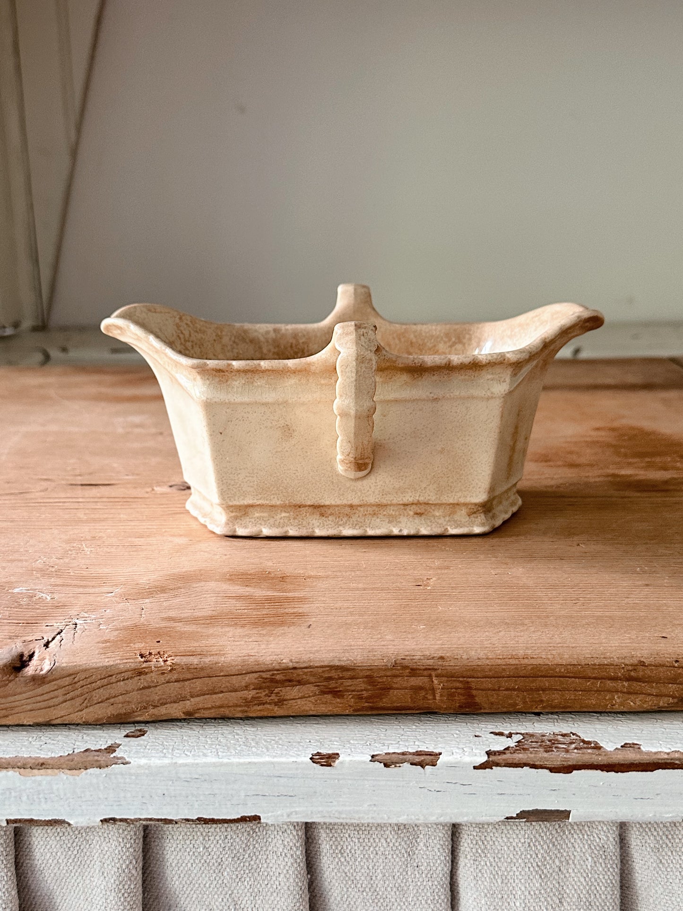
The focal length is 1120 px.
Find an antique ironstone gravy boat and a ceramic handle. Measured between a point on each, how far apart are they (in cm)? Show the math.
Antique ironstone gravy boat: at (350, 415), depth ≈ 42.1 cm
Ceramic handle: at (354, 395), depth ≈ 41.5 cm
Difference in the image plane ≈ 0.7 cm
Depth difference = 42.1 - 41.5 = 0.6 cm
Straight-line distance = √(difference in the image plane² + depth difference²) = √(0.7² + 0.6²) = 0.9 cm
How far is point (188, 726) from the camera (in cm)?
38.2
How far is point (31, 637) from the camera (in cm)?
39.6
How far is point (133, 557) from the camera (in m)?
0.455
